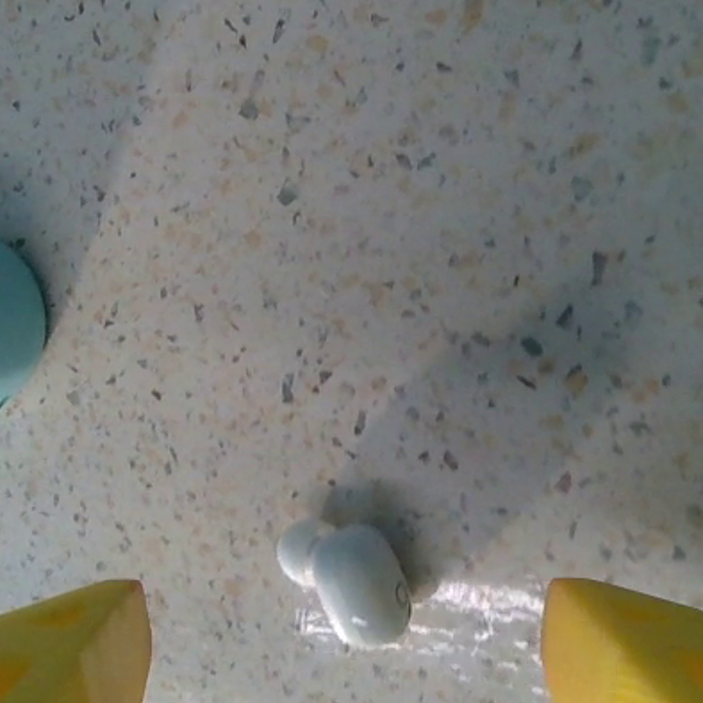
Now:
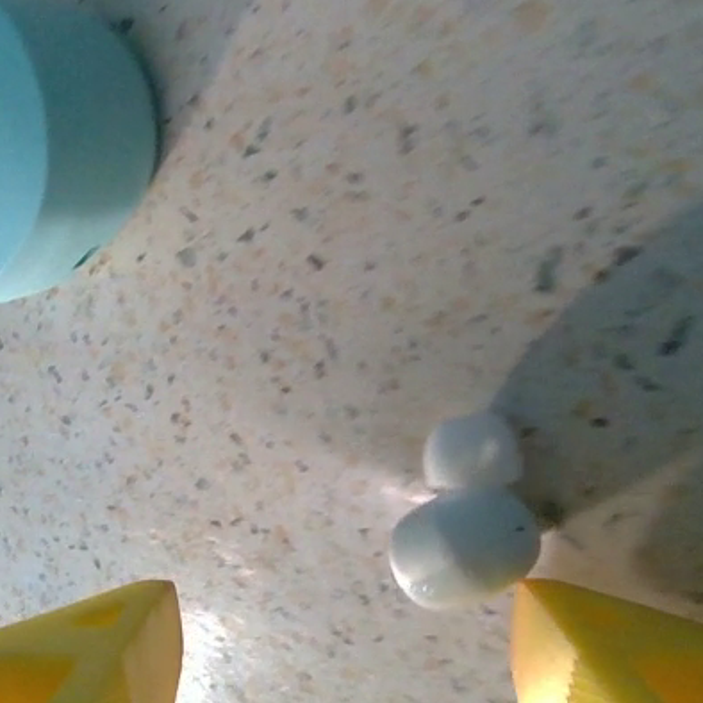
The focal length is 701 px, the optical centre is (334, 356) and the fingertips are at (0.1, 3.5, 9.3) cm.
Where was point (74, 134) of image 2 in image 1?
out of view
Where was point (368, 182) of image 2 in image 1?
[180, 340]
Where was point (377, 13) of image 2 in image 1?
[172, 237]
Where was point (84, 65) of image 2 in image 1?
out of view
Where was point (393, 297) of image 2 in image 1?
[205, 413]
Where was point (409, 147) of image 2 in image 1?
[201, 317]
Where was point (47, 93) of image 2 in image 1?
out of view
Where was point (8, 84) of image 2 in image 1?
out of view
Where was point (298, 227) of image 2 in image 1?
[143, 372]
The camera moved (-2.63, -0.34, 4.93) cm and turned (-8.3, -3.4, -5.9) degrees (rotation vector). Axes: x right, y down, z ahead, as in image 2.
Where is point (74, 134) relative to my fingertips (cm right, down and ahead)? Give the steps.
Same point in image 1: out of view, so can't triangulate
Depth ≈ 9.9 cm
Right of the camera = (x − centre x) × depth / focal length = (74 − 334) × 9.9 / 701 = -3.7 cm
Down from the camera = (y − centre y) × depth / focal length = (134 − 356) × 9.9 / 701 = -3.1 cm
Offset = (right, down, depth) − fingertips = (-3.7, -3.1, 9.9) − (0.1, 3.5, 9.3) = (-3.8, -6.6, 0.6) cm
Between the fingers? no
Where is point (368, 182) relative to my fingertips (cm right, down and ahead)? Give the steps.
Same point in image 1: (180, 340)
Lens distortion: small
Without the rotation = (180, 340) rotated by (8.3, 3.4, 5.9) degrees = (229, 224)
Disparity in x = 229 − 368 = -139 px
Pixels from centre = 229 − 334 = -105 px
Depth = (focal length × move right − pixels from centre × move ahead) / disparity = (701 × (-2.63) − (-105) × 4.93) / (-139) = (-1843.63 − (-517.65)) / (-139) = -1325.98 / (-139) = 9.5 cm
Right of the camera = (x − centre x) × depth / focal length = (368 − 334) × 9.5 / 701 = 0.5 cm
Down from the camera = (y − centre y) × depth / focal length = (182 − 356) × 9.5 / 701 = -2.4 cm
Offset = (right, down, depth) − fingertips = (0.5, -2.4, 9.5) − (0.1, 3.5, 9.3) = (0.4, -5.9, 0.2) cm
Between the fingers? no
